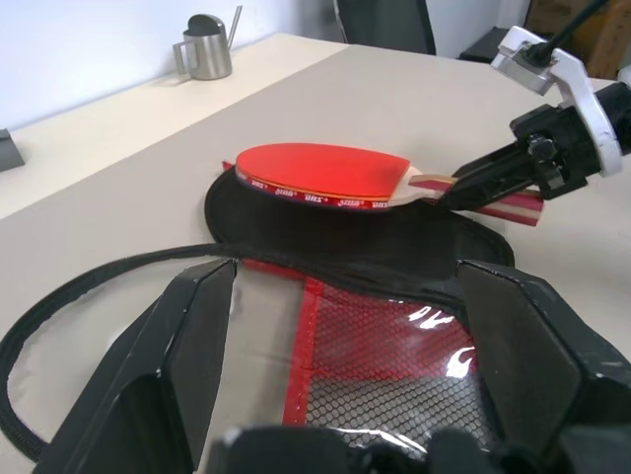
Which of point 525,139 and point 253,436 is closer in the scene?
point 253,436

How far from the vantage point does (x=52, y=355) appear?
22.6 cm

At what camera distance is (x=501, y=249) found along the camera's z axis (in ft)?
0.944

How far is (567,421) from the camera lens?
6.2cm

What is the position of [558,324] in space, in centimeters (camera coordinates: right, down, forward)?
(4.2, 1.5, 6.6)

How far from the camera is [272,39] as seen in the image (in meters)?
0.860

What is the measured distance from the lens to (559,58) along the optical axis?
23.4 cm

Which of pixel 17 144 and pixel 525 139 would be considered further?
pixel 17 144

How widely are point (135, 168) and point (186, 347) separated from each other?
39.5 centimetres

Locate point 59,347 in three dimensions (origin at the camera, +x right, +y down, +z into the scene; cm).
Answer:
(-15.5, 6.5, 23.0)

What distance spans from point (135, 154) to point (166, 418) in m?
0.434

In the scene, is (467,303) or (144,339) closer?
(144,339)

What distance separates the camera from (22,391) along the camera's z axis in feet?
0.686

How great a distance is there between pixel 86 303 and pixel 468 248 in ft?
0.897

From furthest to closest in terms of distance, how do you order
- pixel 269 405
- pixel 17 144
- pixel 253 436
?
pixel 17 144 → pixel 269 405 → pixel 253 436

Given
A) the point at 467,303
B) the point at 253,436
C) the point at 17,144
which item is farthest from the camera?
the point at 17,144

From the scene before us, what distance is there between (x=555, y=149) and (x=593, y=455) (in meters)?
0.244

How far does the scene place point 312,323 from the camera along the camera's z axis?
0.234 m

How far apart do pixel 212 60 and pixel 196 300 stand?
2.136ft

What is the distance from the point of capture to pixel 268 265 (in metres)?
0.273

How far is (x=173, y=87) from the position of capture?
0.644 m

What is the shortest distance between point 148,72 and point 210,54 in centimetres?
13.7

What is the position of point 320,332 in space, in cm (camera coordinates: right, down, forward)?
(0.2, 5.5, 22.7)
